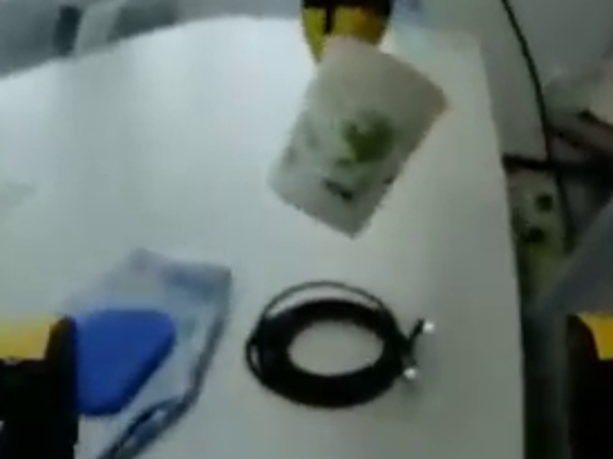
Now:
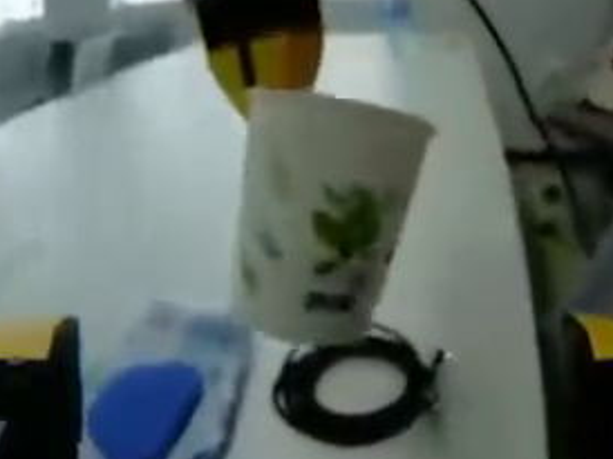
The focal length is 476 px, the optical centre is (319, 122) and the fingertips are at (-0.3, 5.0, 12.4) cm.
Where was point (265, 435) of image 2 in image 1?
[233, 389]
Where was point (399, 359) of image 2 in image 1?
[377, 326]
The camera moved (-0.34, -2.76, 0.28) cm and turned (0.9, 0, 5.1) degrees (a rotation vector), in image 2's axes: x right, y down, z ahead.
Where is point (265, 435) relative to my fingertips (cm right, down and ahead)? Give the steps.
Match in image 1: (233, 389)
Lens distortion: too large to triangulate
Depth by eye ≈ 27.9 cm
Right of the camera ≈ -3.8 cm
Down from the camera ≈ 21.8 cm
Offset = (right, down, depth) − fingertips = (-3.8, 21.8, 27.9) − (-0.3, 5.0, 12.4) = (-3.5, 16.8, 15.5) cm
Would closing now pinch that exact spot? no
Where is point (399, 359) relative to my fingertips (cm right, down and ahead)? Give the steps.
Match in image 1: (377, 326)
Lens distortion: too large to triangulate
Depth by eye ≈ 33.1 cm
Right of the camera ≈ 6.2 cm
Down from the camera ≈ 18.2 cm
Offset = (right, down, depth) − fingertips = (6.2, 18.2, 33.1) − (-0.3, 5.0, 12.4) = (6.5, 13.2, 20.7) cm
Would closing now pinch that exact spot? no
